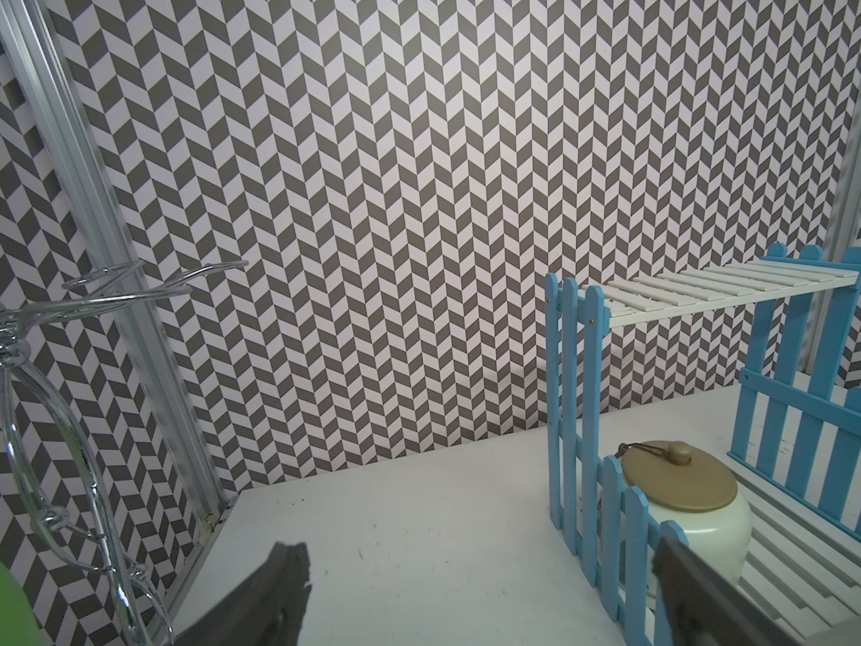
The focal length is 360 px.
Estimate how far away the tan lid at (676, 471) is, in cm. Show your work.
Real size ≈ 6.6 cm
Edge pixels: (664, 506), (687, 444)
Size in pixels = √((687 - 664)² + (506 - 444)²) = 66 px
Depth = focal length · real size / size in pixels = 360 · 6.6 / 66 = 36.0 cm
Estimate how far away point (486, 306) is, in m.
0.608
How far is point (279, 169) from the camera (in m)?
0.490
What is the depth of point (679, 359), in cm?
71.2
